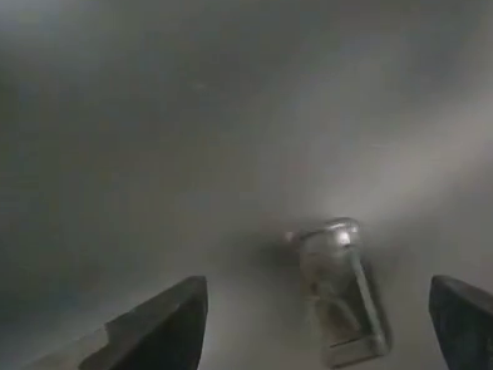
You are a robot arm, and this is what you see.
- the small pale jar at (x=339, y=292) vertical alignment error from the gripper's centerline, hand camera (mm; positive means down): +70
- side offset from the gripper to the small pale jar at (x=339, y=292) (mm; positive means right): +23
- sensor-to-small pale jar at (x=339, y=292) distance (mm): 247
